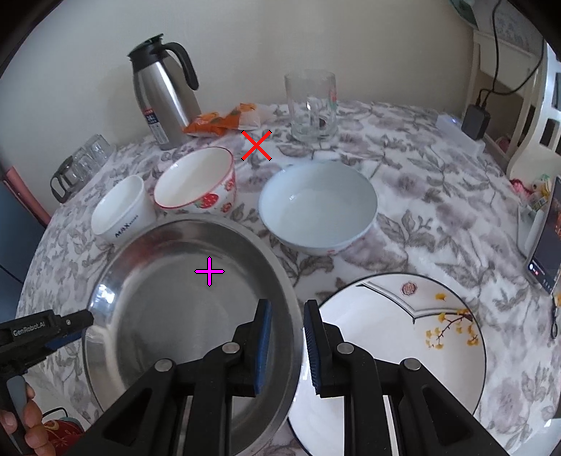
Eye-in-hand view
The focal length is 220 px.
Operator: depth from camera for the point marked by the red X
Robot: 371 mm
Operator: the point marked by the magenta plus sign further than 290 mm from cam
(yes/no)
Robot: no
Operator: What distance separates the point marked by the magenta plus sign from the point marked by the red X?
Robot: 254 mm
